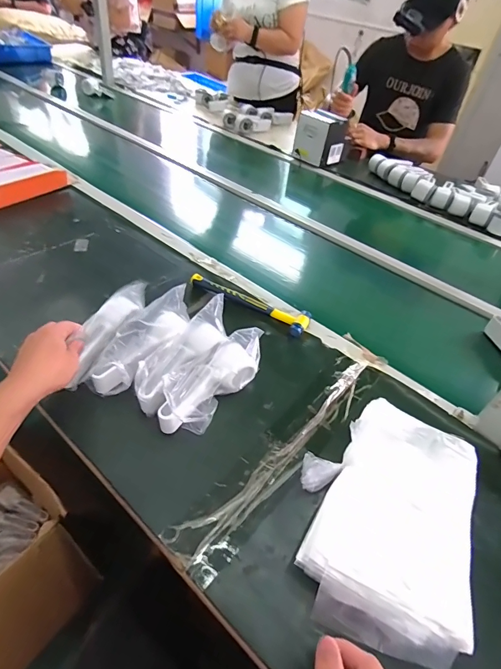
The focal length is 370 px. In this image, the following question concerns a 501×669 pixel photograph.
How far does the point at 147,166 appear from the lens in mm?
2171

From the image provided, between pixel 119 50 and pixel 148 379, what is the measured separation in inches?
96.57

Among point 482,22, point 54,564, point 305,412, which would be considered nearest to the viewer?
point 305,412

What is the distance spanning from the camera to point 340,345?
66.7 cm

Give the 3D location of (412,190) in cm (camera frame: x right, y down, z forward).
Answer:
(51.2, -45.5, 118.6)

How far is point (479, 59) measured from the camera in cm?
205.6

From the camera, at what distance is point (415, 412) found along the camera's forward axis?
1.859 ft

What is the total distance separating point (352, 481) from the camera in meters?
0.435

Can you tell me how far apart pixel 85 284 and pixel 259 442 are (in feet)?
1.561

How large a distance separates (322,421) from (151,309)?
0.301 meters

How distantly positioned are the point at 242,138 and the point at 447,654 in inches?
62.24

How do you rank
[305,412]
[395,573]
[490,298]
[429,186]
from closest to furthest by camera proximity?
1. [395,573]
2. [305,412]
3. [429,186]
4. [490,298]

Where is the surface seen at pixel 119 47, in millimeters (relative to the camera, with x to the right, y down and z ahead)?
(-747, -1641, 2144)

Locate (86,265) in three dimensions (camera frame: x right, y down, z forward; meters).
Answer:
(-0.335, -0.140, 0.767)

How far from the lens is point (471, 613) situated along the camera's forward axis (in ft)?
1.201

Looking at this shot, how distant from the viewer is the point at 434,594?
0.364 metres

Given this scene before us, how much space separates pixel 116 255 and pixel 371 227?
1.373m

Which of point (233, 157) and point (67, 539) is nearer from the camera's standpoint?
point (67, 539)

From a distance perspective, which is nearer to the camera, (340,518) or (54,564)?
(340,518)

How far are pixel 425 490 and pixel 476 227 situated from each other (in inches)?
37.03

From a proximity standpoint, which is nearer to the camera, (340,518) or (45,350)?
(340,518)

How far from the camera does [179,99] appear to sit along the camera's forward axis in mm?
1726

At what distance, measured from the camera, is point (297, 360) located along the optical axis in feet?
2.079
